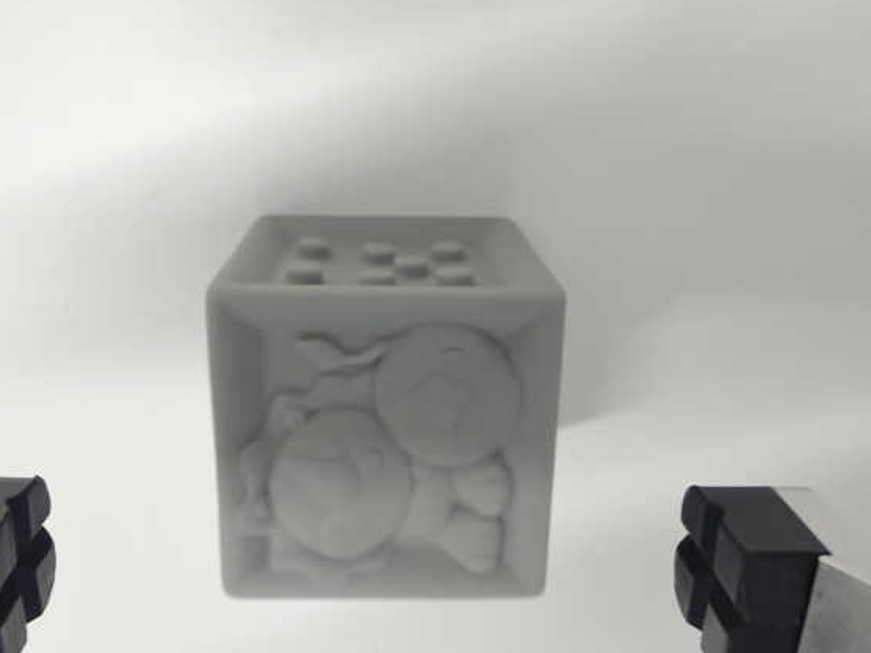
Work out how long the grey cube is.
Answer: 76 millimetres
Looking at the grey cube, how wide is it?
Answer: 54 millimetres
